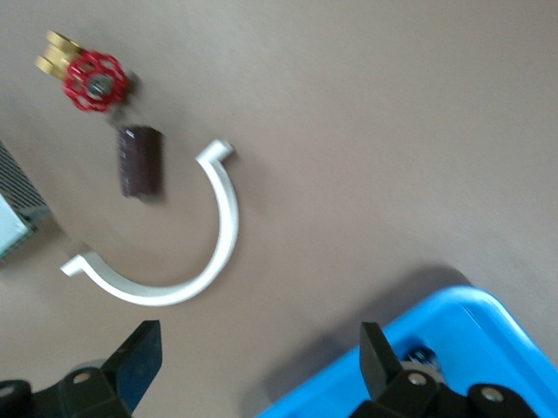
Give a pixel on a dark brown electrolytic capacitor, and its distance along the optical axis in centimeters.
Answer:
[140,161], 29.2 centimeters

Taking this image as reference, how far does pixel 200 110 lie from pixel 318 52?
112mm

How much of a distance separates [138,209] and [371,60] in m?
0.25

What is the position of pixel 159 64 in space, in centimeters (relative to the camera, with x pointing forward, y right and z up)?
(29.7, -10.8, 13.2)

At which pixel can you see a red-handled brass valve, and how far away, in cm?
[88, 77], 26.5 cm

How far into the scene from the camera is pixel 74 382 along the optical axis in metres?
0.10

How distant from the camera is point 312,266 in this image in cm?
31.1

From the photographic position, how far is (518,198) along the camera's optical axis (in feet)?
0.91

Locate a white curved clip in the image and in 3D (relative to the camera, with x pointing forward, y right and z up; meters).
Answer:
[210,272], at (0.298, -0.063, -0.053)

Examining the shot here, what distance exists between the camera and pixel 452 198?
285mm

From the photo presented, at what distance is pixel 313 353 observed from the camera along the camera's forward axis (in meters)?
0.33

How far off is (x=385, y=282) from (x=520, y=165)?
14.7cm

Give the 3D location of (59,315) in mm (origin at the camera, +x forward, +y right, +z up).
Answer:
(355, -235, -109)

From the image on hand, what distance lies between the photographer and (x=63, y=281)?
0.35 meters

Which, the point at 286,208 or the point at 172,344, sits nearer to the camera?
the point at 286,208

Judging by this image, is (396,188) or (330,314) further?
(330,314)

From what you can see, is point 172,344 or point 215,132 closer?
point 215,132

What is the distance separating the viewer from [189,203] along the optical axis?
12.42 inches

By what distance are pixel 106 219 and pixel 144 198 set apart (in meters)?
0.05

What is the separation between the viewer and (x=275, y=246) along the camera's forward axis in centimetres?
31.2
